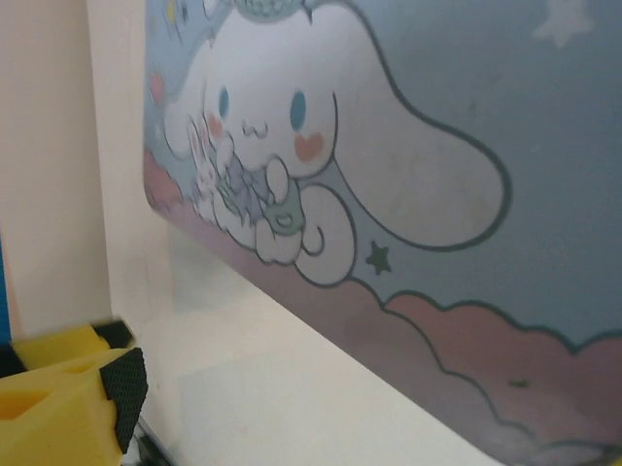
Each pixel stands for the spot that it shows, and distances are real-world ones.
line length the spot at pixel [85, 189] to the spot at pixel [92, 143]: 7.9 cm
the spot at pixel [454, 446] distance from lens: 14.3 cm
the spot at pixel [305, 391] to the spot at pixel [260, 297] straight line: 6.3 cm
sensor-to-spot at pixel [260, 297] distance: 24.3 cm
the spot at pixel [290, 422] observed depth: 22.9 cm
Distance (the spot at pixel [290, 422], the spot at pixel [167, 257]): 21.2 cm
